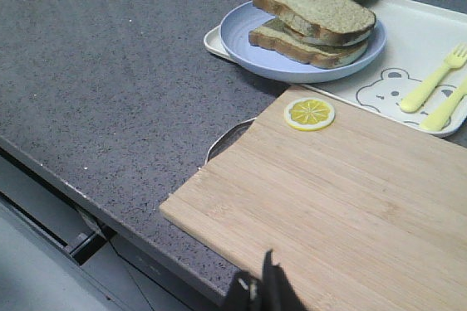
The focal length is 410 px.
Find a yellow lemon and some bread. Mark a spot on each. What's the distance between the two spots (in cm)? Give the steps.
Yellow lemon: pixel (306, 114), depth ≈ 46.9 cm
Bread: pixel (270, 36), depth ≈ 55.4 cm
Gap in the image plane ≈ 12.5 cm
Depth gap = 55.4 - 46.9 = 8.5 cm
Distance = √(gap in the image plane² + depth gap²) = √(12.5² + 8.5²) = 15.1 cm
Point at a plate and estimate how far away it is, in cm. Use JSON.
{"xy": [300, 72], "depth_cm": 48.1}
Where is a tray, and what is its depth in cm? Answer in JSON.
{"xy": [424, 32], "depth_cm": 58.7}
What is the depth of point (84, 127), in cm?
51.7
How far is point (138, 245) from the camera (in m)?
0.419
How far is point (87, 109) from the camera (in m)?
0.539
